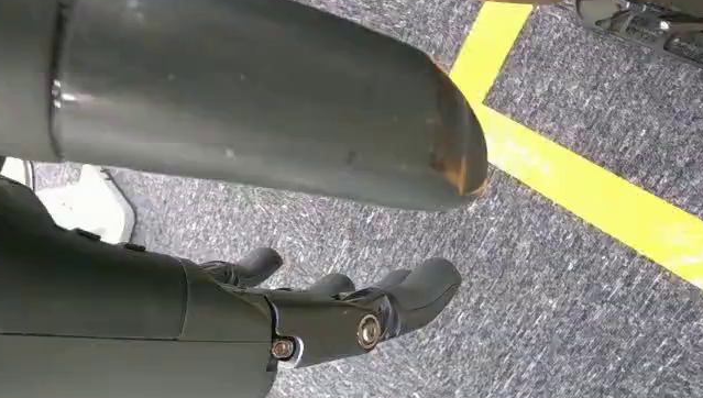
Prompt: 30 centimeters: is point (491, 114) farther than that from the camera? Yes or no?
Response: yes

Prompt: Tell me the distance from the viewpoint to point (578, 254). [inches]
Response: The camera is 24.3 inches from point (578, 254).

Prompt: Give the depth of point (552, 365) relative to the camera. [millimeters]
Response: It's about 658 millimeters away.

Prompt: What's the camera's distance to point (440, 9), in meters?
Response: Close to 0.688 meters.

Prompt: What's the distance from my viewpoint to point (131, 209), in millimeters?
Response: About 1261 millimeters.

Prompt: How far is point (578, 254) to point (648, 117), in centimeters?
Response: The distance is about 18.4 centimeters.

